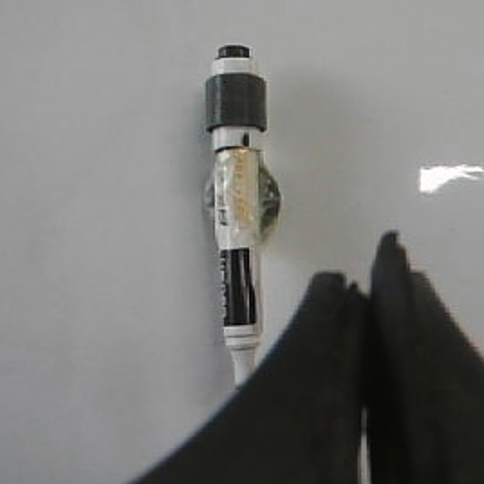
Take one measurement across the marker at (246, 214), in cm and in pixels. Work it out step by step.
Physical size ≈ 2.1 cm
Endpoints: (213, 217), (265, 213)
Apparent size = √((265 - 213)² + (217 - 213)²) = 52 px
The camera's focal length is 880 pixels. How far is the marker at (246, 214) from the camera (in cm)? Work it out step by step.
Distance = focal length × physical size / apparent size = 880 × 2.1 / 52 = 35.5 cm
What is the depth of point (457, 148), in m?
0.372
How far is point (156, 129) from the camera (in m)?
0.377
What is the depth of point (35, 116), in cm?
37.9
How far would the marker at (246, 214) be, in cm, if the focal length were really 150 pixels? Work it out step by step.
Distance = focal length × physical size / apparent size = 150 × 2.1 / 52 = 6.1 cm
